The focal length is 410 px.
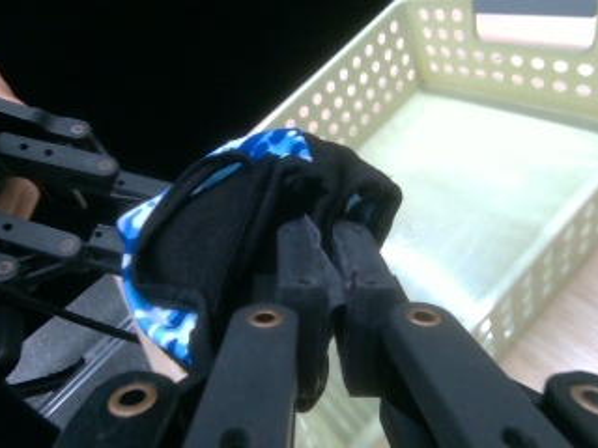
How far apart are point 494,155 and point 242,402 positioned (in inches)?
11.75

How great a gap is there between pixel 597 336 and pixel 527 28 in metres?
0.201

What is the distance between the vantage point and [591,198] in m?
0.172

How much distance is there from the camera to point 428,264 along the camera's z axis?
273 mm

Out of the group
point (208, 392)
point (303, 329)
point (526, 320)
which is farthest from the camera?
point (526, 320)

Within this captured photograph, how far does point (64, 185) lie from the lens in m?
0.186

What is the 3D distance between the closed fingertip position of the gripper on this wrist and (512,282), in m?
0.094

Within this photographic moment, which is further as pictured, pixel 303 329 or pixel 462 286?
pixel 462 286

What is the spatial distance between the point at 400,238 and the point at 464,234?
4.2cm

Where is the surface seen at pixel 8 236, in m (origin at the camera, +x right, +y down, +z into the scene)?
(-0.115, 0.005, 0.155)

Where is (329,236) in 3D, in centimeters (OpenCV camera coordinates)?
(0.7, 0.3, 9.7)

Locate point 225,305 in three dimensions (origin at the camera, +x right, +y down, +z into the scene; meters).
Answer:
(-0.016, 0.018, 0.087)

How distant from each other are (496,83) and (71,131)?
29.8cm

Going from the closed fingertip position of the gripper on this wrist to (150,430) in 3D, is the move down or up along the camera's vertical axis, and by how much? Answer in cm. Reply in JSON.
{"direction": "down", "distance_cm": 1.8}

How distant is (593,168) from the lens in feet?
0.851

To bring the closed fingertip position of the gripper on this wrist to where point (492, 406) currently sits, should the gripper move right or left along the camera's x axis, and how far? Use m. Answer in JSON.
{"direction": "right", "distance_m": 0.020}

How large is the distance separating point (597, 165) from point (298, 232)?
10.00 inches

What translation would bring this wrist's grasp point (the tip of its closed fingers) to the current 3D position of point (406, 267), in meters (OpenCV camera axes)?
(0.068, 0.023, 0.165)

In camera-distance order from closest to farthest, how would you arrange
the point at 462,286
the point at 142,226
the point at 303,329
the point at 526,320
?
the point at 303,329, the point at 142,226, the point at 526,320, the point at 462,286

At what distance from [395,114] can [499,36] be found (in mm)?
103

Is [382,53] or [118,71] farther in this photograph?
[118,71]

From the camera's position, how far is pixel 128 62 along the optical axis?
23.66 inches

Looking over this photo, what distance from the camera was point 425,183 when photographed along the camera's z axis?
31.2 centimetres

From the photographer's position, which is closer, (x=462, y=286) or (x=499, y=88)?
(x=462, y=286)

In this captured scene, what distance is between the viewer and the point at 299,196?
0.098 metres

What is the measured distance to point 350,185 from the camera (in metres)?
0.101

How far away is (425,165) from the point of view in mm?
323
